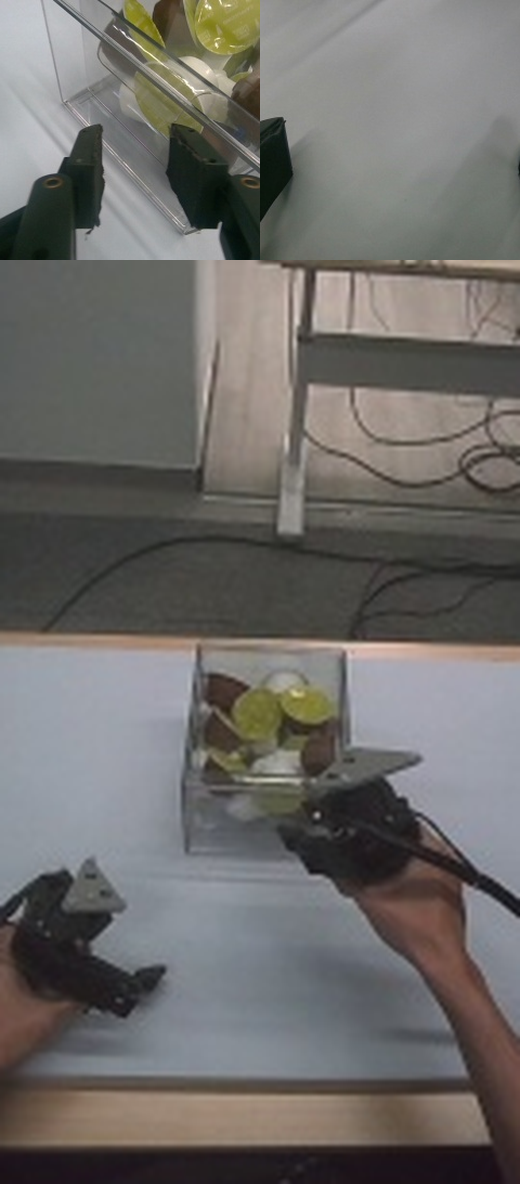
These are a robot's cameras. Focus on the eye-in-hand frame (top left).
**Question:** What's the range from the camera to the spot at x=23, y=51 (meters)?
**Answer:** around 0.254 meters

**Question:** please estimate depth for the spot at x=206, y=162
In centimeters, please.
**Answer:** around 7.5 centimeters

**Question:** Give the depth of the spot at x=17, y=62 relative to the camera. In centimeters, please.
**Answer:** around 24.5 centimeters

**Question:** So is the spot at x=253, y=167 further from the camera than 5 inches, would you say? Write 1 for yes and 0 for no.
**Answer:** 0

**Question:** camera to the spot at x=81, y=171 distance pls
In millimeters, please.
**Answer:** around 74 millimeters

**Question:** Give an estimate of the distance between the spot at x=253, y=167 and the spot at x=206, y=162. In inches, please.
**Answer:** around 0.5 inches

